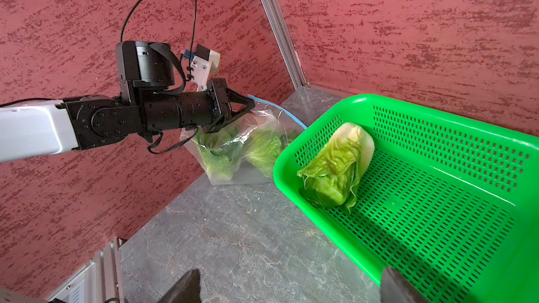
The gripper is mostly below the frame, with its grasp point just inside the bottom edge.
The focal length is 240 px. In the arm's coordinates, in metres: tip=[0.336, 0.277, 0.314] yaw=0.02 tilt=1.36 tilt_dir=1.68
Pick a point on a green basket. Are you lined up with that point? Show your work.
Green basket: pixel (438, 232)
Spot straight below the gripper: below the image
Error right in the image ≈ 0.130 m
Error up in the image ≈ 0.161 m
Image right, in the arm's axes = (cos(yaw), sin(yaw)) = (cos(0.02), sin(0.02)) = (1.000, 0.020)
Image up, in the arm's axes = (-sin(yaw), cos(yaw)) = (-0.020, 1.000)
Move = error right × image right + error up × image up = 0.130 × (1.000, 0.020) + 0.161 × (-0.020, 1.000) = (0.127, 0.164) m
New position = tip + move = (0.336, 0.277) + (0.127, 0.164) = (0.463, 0.441) m
Length of the move = √(0.127² + 0.164²) = 0.207 m
Lined up (within 0.02 m)? 0.207 ≥ 0.02, so no
